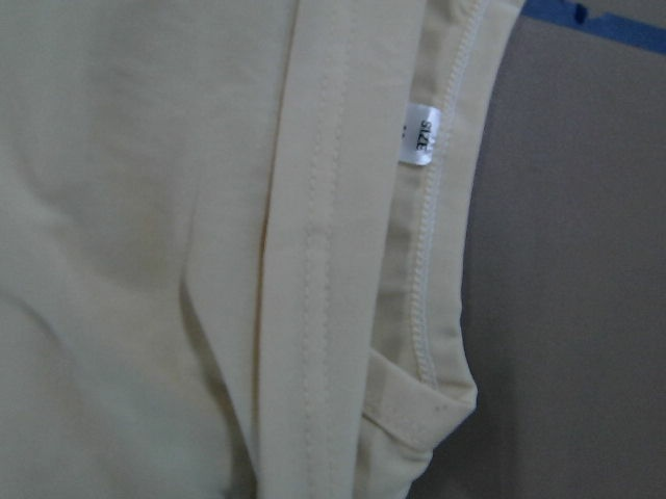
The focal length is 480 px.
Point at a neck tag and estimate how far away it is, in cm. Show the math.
Location: (418, 134)
Opposite edges: (414, 164), (425, 105)
Span in pixels = √((425 - 414)² + (164 - 105)²) = 60 px
Physical span ≈ 2.0 cm
Depth = focal length × physical span / span in pixels = 480 × 2.0 / 60 = 16.0 cm
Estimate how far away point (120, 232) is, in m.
0.14
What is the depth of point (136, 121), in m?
0.14
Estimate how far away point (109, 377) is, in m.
0.13
